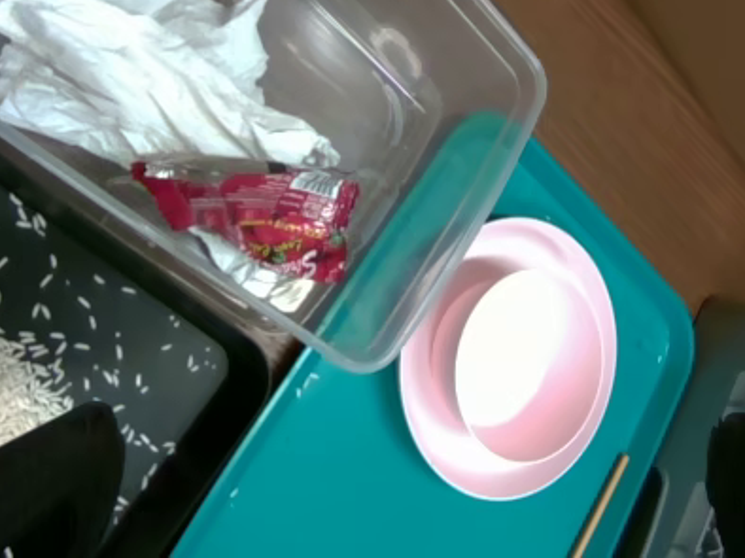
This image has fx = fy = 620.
Operator: The distance from the gripper fingertips to the round pink plate at (x=519, y=244) is what? Tell me briefly.
Robot: Around 13.3 inches to the round pink plate at (x=519, y=244).
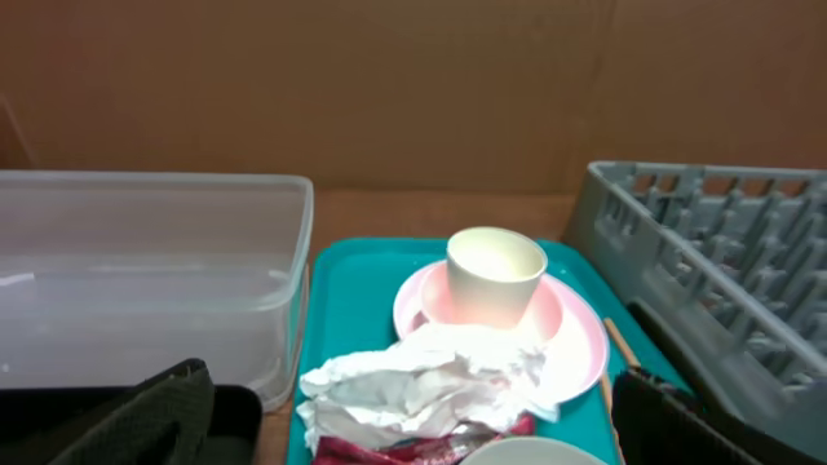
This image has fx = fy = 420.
Operator: The distance from the gripper fingertips to the pink plate at (x=578, y=344) is what? Tell me briefly.
Robot: Around 12.3 inches to the pink plate at (x=578, y=344).
